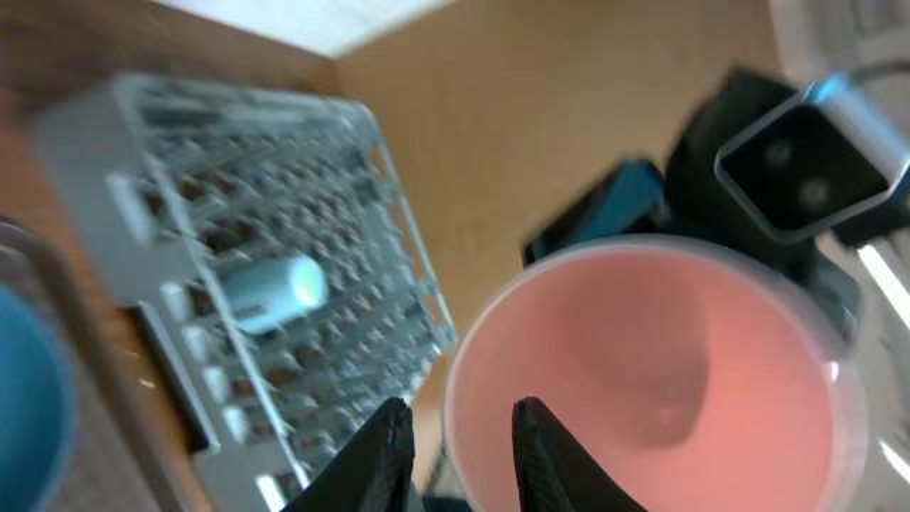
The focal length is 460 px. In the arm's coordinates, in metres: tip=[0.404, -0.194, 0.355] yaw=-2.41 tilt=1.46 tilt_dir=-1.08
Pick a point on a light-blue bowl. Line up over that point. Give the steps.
Light-blue bowl: pixel (36, 383)
Spot straight below the gripper: left of the picture
Offset right in the picture ≈ 0.043 m
Offset up in the picture ≈ 0.116 m
Picture right, in the arm's axes = (cos(yaw), sin(yaw)) = (cos(-2.41), sin(-2.41)) = (-0.744, -0.668)
Picture up, in the arm's axes = (-sin(yaw), cos(yaw)) = (0.668, -0.744)
Move = offset right × picture right + offset up × picture up = 0.043 × (-0.744, -0.668) + 0.116 × (0.668, -0.744) = (0.045, -0.115) m
Goal = tip + move = (0.404, -0.194) + (0.045, -0.115) = (0.449, -0.309) m
Length of the move = √(0.045² + (-0.115)²) = 0.123 m
Lined up before the move (within 0.02 m)? 0.123 ≥ 0.02, so no
